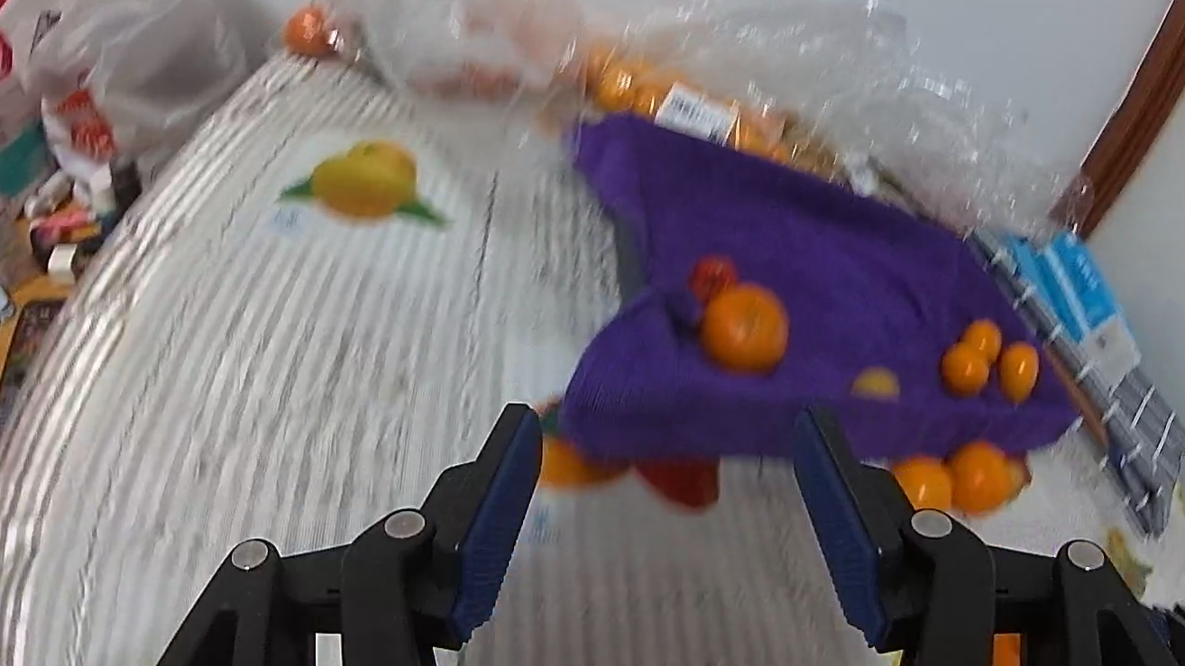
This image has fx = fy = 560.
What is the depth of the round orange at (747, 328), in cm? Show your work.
Real span: about 4.0 cm
Edges: (700, 328), (788, 328)
Span in the image = 788 - 700 = 88 px
Distance from the camera = focal length * real span / span in the image = 560 * 4.0 / 88 = 25.5 cm
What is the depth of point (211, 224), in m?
0.184
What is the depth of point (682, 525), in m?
0.186
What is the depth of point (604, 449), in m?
0.189
